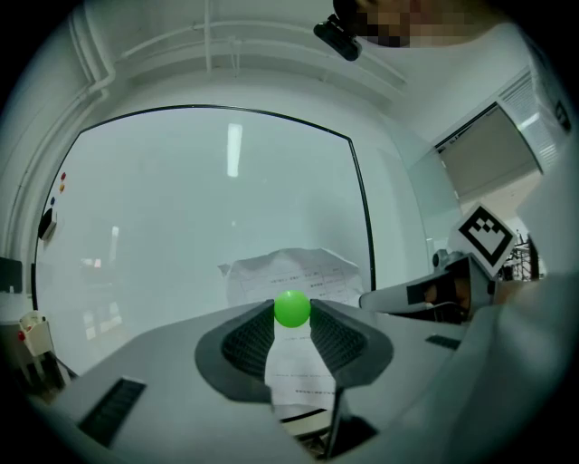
Estimate how far from the lens the green magnet at [291, 309] is. Give it in cm. Just the number.
10.8
closest to cam between pixel [293, 341] and pixel [281, 136]?
pixel [293, 341]
Which is farther from the spot the photo was taken from, pixel [352, 168] or pixel [225, 227]?
pixel [352, 168]
